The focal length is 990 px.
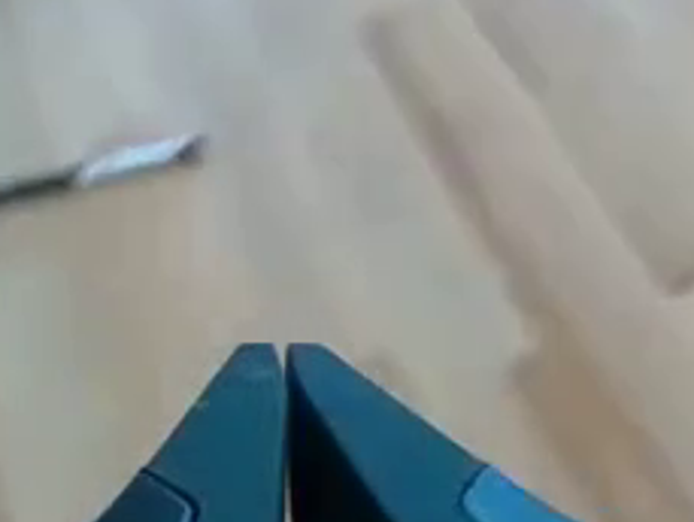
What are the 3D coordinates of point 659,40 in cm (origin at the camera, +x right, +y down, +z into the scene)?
(11.2, -8.1, 37.7)

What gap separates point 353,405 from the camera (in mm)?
89

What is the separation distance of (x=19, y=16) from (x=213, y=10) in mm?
92

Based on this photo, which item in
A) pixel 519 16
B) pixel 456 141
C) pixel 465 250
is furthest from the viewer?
pixel 519 16

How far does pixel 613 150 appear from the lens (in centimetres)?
35.7

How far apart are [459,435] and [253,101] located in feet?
0.507

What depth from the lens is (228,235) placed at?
35.7 centimetres

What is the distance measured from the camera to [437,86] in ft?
1.246

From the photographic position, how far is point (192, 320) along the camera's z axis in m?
0.342

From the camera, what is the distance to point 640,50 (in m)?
0.376

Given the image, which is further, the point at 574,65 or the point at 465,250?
the point at 574,65

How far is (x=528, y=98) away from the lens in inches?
14.61

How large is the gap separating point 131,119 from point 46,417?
127 mm

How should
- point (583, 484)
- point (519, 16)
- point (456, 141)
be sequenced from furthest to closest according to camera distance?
point (519, 16) > point (456, 141) > point (583, 484)

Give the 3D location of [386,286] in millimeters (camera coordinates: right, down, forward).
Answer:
(12, 8, 341)

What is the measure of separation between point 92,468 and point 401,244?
129 millimetres

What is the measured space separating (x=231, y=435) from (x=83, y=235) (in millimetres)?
299

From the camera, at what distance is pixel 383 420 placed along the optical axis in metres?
0.086

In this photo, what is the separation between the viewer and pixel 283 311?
0.340 m

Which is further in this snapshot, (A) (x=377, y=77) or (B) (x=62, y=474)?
(A) (x=377, y=77)

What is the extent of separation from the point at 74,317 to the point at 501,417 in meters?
0.151

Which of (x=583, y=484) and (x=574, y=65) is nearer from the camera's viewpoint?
(x=583, y=484)

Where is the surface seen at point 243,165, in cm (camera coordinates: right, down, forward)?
(-4.0, -3.6, 37.2)
